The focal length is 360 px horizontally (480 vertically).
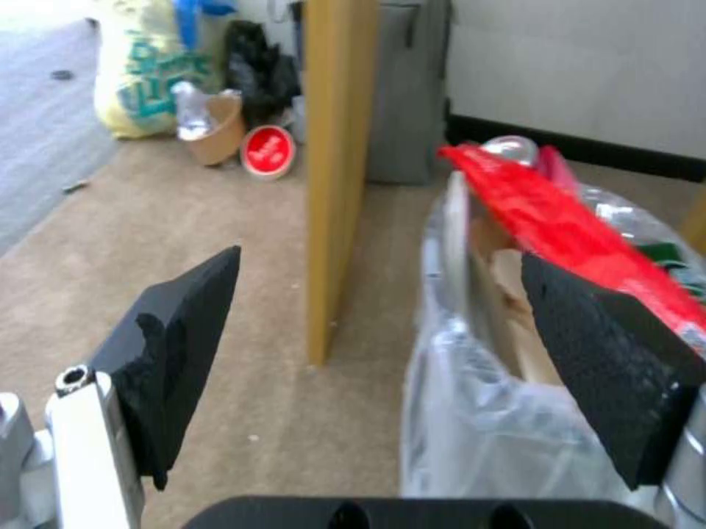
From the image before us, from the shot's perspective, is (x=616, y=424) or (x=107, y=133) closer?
(x=616, y=424)

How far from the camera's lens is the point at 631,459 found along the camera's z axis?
0.262ft

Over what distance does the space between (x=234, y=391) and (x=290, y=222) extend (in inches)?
15.62

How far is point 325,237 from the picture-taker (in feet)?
1.480

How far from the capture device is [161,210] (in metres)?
0.874

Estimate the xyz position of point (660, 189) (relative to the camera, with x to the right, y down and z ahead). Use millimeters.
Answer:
(806, -150, 919)

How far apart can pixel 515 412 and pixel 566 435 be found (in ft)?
0.102

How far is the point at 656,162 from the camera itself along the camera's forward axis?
0.953m

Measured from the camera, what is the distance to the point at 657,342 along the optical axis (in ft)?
0.257

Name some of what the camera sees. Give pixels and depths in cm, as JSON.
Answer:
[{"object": "brown cup", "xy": [218, 135], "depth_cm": 89.0}, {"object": "bagged bin", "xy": [471, 426], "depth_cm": 24.2}, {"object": "red cup", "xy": [268, 151], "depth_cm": 91.8}]

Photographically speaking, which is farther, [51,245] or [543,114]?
[543,114]

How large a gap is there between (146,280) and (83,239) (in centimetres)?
19.6

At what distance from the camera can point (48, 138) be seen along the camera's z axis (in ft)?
3.456

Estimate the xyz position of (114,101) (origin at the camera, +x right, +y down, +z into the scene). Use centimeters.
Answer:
(-59.8, -31.4, 90.3)

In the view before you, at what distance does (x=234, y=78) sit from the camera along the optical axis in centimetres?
91.0

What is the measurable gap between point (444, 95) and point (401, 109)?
10.7 centimetres

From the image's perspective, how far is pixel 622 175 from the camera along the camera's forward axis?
95.4 centimetres

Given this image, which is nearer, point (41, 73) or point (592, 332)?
point (592, 332)
